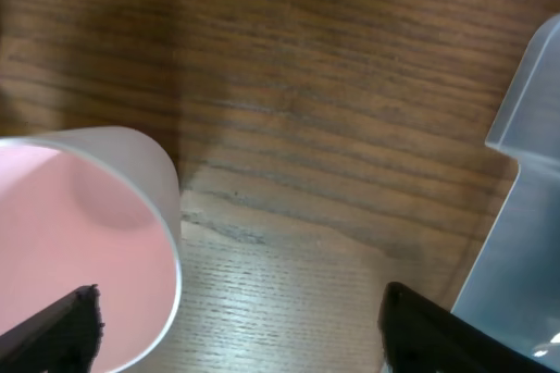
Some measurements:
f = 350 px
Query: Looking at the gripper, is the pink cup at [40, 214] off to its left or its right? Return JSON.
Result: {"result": "left"}
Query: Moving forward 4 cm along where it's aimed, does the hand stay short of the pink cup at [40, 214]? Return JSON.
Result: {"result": true}
